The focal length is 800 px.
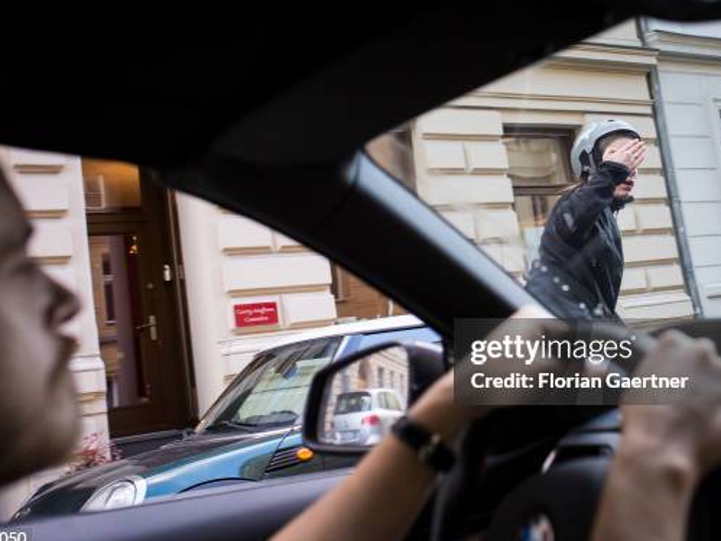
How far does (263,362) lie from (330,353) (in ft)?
3.77

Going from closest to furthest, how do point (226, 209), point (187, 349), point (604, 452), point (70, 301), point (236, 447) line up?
point (70, 301)
point (604, 452)
point (226, 209)
point (236, 447)
point (187, 349)

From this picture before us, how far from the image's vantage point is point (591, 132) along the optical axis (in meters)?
1.68

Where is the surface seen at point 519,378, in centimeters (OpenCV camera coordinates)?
(25, 17, 124)

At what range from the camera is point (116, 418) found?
6377 millimetres

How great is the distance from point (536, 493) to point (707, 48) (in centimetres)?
82

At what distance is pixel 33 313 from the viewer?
91 centimetres

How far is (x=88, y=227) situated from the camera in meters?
7.00

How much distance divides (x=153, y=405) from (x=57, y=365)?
6.20 metres

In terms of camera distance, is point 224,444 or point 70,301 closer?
point 70,301

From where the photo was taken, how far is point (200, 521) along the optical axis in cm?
226

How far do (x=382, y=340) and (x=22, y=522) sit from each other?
4.72ft

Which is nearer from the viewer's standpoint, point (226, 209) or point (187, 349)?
point (226, 209)

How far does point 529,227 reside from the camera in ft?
5.15

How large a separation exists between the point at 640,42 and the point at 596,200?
0.61m

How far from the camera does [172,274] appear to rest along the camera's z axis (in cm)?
724

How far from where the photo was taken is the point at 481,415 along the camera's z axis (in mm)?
1233

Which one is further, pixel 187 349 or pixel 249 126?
pixel 187 349

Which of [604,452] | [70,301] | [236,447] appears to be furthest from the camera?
[236,447]

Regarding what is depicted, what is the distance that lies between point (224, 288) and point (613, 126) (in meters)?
5.08

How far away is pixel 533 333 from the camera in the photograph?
1272mm

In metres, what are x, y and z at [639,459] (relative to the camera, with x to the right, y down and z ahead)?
(0.32, 0.22, 0.92)

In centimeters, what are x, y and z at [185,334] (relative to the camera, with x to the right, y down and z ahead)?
(-154, 57, 707)
